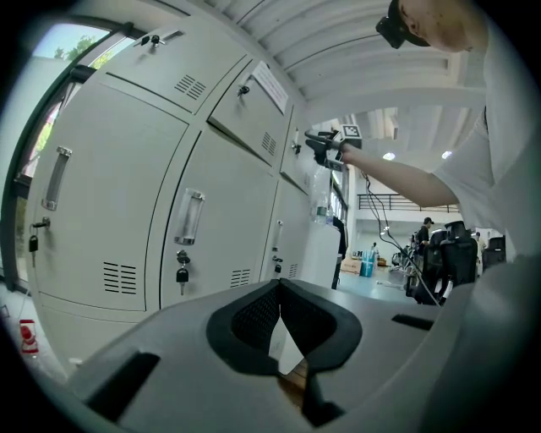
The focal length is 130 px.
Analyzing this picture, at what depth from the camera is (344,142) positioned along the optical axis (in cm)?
35.1

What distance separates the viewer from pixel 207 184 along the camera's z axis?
0.265 metres

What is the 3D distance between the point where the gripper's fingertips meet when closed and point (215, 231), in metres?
0.226

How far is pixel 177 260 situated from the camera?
0.203 metres

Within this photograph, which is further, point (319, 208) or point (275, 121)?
point (319, 208)

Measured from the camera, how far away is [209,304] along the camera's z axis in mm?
64

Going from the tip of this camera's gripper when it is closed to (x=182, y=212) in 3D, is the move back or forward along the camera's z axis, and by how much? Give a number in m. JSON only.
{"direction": "forward", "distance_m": 0.115}

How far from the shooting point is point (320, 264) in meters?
0.681

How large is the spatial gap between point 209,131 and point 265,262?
0.416 m

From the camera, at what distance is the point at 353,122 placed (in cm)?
317.2

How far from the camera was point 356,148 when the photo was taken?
0.350 metres

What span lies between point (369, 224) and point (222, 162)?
19.817 ft

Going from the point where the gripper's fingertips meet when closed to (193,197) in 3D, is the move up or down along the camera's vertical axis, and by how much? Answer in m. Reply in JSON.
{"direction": "up", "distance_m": 0.093}

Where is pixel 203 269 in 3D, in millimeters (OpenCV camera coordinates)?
(-161, 121, 259)

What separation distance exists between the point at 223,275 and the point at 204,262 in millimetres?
66

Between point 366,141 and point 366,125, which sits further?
point 366,141

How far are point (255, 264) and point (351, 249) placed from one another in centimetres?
513.8

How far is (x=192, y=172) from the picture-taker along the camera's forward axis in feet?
0.777

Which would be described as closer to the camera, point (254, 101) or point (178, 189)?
point (178, 189)

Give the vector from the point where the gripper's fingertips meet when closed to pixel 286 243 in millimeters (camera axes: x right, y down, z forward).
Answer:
(43, 54, 396)

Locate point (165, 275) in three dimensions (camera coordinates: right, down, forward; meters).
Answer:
(-0.216, 0.118, 0.197)

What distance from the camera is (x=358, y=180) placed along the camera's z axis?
5.101m

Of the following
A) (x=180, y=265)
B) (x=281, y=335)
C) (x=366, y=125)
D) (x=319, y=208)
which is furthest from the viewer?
(x=366, y=125)

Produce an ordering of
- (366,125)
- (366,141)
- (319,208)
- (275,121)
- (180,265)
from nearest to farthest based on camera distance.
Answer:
(180,265) → (275,121) → (319,208) → (366,125) → (366,141)

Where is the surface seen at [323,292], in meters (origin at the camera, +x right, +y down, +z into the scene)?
(0.035, 0.054, 0.080)

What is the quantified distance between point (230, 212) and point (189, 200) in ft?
0.340

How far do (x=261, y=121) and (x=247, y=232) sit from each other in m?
0.367
